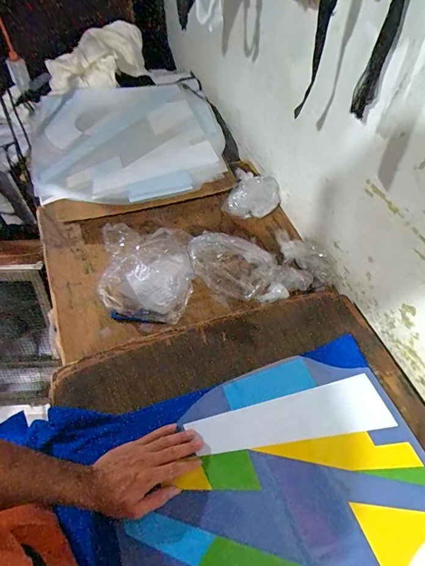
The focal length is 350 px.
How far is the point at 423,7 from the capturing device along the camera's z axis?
427mm

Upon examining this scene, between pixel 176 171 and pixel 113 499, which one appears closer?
pixel 113 499

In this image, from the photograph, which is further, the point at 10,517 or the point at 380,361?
the point at 380,361

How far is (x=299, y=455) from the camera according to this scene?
557 mm

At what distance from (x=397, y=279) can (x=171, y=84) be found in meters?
0.985

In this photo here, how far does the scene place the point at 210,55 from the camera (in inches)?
43.33

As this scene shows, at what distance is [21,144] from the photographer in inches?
44.27

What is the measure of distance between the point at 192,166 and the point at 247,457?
0.696 m

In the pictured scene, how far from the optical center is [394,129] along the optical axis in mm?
517

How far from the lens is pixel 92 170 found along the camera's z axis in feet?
2.951

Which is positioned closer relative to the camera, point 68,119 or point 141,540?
point 141,540

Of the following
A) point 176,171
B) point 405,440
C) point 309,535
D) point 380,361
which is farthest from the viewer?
point 176,171

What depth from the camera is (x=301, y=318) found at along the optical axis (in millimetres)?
701

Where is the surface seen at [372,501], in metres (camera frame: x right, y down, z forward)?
(0.241, 0.329, 0.523)

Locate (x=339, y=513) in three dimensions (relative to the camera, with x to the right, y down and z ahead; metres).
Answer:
(0.188, 0.341, 0.512)

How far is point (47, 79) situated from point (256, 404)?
3.711 feet

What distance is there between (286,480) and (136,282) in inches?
19.06

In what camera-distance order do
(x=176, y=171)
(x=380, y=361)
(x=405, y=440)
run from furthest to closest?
(x=176, y=171) → (x=380, y=361) → (x=405, y=440)

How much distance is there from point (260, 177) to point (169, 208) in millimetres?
247

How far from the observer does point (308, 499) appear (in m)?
0.521

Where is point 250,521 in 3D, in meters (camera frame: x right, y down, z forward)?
(0.056, 0.348, 0.506)

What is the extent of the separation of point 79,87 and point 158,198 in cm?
55.2

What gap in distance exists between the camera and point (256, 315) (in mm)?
721
